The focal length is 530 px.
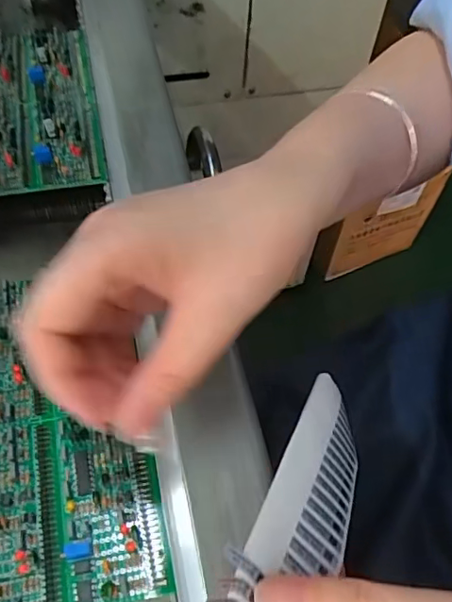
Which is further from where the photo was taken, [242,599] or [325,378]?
[325,378]

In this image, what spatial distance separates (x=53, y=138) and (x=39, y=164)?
0.024 m

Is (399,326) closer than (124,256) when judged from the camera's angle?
No

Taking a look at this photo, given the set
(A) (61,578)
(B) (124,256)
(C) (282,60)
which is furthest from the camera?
(C) (282,60)

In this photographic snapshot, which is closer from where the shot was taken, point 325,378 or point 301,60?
point 325,378

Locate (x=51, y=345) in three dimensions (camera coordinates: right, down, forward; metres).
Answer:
(-0.056, 0.015, 0.167)

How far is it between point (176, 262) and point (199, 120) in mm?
632

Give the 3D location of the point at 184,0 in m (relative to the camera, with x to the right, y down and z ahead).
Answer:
(-0.047, -0.333, 0.619)

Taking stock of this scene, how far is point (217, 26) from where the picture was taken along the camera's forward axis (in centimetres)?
65.8

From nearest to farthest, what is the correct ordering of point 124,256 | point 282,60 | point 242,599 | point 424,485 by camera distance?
point 242,599
point 124,256
point 424,485
point 282,60

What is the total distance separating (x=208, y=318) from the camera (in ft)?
0.583

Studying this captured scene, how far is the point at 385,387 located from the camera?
1.288ft

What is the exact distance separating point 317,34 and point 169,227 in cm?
73.1

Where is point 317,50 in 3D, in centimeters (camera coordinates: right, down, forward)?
(13.5, -36.9, 82.5)

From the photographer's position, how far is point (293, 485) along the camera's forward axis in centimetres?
18.5

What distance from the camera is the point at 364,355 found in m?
0.411

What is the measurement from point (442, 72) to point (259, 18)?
1.617 feet

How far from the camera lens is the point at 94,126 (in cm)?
35.4

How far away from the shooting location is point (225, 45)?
678 mm

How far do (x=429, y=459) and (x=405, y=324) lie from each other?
0.369ft

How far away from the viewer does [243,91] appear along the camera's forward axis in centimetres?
72.8

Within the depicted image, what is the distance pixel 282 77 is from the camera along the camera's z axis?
0.736 metres

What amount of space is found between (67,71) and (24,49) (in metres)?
0.043
